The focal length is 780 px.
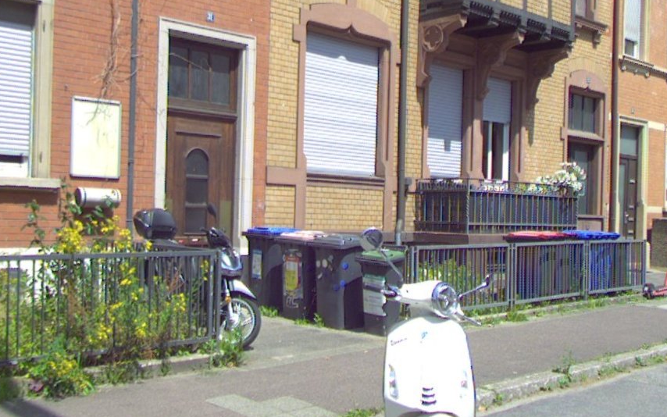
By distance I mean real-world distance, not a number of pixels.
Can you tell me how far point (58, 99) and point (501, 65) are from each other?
885cm

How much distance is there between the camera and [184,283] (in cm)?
648

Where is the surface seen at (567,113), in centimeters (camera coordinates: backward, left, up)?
(-1633, -473, 186)

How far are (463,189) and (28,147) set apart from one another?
22.3ft

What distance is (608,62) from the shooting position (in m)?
17.5

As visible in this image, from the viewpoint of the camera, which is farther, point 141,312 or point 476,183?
point 476,183

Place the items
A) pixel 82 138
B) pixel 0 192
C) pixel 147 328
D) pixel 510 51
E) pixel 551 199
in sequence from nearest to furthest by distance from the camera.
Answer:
pixel 147 328 < pixel 0 192 < pixel 82 138 < pixel 551 199 < pixel 510 51

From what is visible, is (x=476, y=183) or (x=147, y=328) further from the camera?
(x=476, y=183)

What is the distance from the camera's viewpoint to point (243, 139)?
10.5 metres

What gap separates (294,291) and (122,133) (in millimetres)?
2783

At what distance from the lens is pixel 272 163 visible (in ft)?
35.7

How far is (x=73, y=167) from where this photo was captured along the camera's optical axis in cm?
860

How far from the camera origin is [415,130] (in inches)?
513

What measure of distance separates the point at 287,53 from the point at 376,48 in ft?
6.76

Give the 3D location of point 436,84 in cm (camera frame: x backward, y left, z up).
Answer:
(-1367, -176, 206)

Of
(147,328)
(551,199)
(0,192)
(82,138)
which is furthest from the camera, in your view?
(551,199)

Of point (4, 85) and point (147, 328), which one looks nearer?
point (147, 328)

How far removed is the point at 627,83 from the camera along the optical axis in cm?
1825

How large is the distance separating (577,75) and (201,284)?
12.0 m

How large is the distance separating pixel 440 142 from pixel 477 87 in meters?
1.27

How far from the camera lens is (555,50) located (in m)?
15.0

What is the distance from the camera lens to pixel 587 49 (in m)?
16.9

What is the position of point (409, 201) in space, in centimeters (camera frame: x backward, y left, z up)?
(-1297, -122, 11)
